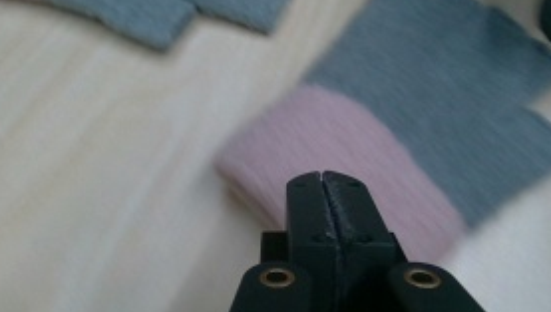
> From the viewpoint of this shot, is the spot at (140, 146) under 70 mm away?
No
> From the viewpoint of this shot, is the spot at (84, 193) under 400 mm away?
Yes
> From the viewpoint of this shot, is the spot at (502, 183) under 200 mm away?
Yes
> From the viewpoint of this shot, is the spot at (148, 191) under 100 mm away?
No
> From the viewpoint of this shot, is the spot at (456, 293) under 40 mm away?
No
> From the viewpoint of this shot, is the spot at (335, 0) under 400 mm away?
Yes
